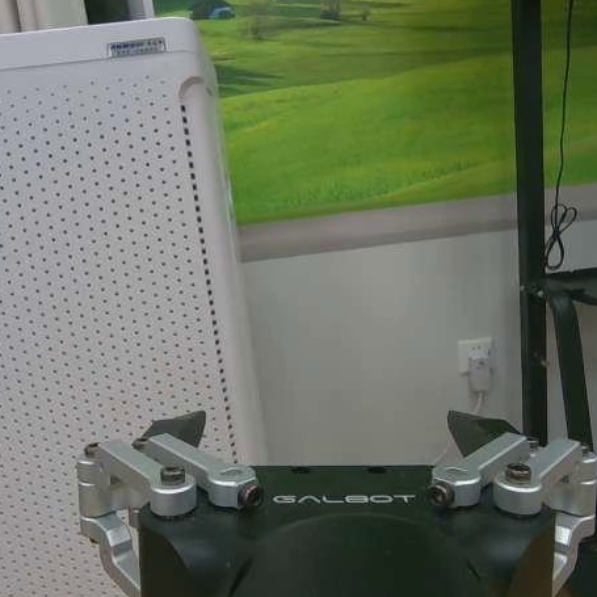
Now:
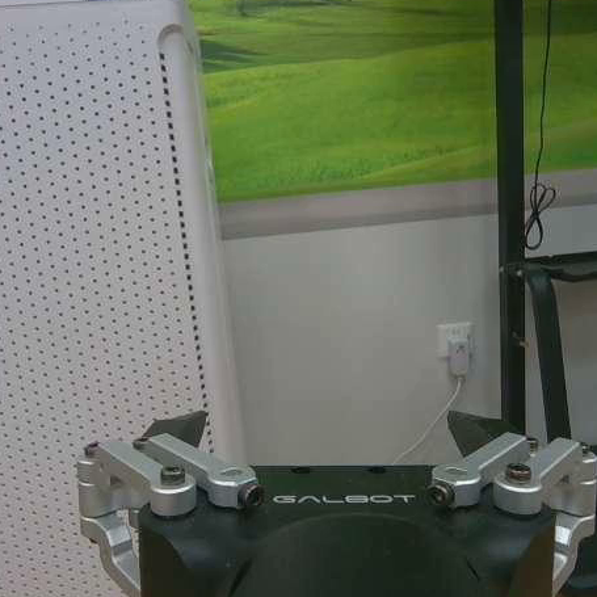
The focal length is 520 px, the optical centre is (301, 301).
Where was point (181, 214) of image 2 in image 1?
[206, 261]
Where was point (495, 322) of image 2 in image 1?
[515, 336]
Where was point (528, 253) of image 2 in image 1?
[548, 271]
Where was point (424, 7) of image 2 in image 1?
[440, 24]
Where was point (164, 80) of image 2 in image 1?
[186, 132]
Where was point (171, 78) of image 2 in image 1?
[192, 128]
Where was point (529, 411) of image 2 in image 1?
[550, 425]
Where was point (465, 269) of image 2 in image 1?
[484, 285]
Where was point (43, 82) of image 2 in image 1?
[69, 138]
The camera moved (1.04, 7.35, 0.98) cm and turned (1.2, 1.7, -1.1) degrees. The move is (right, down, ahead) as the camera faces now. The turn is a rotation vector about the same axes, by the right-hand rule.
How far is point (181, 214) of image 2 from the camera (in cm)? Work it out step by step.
Match in image 1: (206, 261)
Lens distortion: small
With the camera's turn undone = (206, 261) rotated by (-1.2, -1.7, 1.1) degrees = (191, 270)
Parallax in y = 270 - 214 = 56 px
Pixels from centre = 270 - 301 = -31 px
Depth = (focal length * move down - pixels from centre * move ahead) / parallax = (520 * 7.35 - (-31) * 0.98) / 56 = (3822 - (-30.38)) / 56 = 3852.38 / 56 = 68.8 cm
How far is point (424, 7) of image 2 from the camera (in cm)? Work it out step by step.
Match in image 1: (440, 24)
Lens distortion: small
With the camera's turn undone = (440, 24) rotated by (-1.2, -1.7, 1.1) degrees = (427, 42)
Parallax in y = 42 - 7 = 35 px
Pixels from centre = 42 - 301 = -259 px
Depth = (focal length * move down - pixels from centre * move ahead) / parallax = (520 * 7.35 - (-259) * 0.98) / 35 = (3822 - (-253.82)) / 35 = 4075.82 / 35 = 116.5 cm
